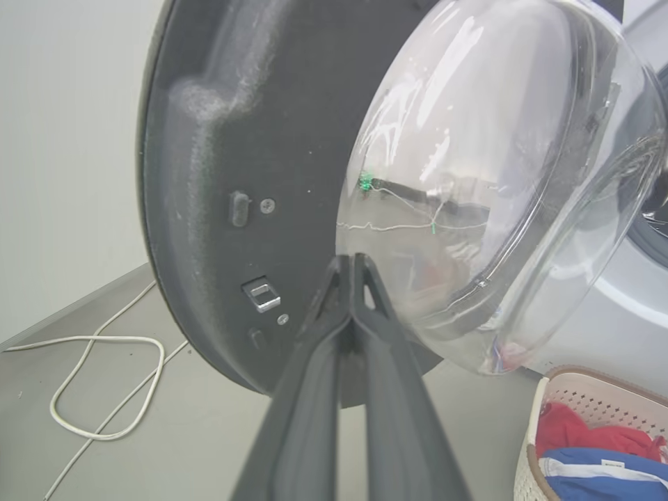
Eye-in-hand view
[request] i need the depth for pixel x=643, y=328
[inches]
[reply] 18.6
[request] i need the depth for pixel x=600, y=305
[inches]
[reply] 19.5
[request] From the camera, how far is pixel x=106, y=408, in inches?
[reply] 26.0
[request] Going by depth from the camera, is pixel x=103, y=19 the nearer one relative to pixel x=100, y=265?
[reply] Yep.
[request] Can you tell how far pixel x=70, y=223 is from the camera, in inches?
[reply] 30.7
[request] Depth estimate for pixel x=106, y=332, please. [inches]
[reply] 32.5
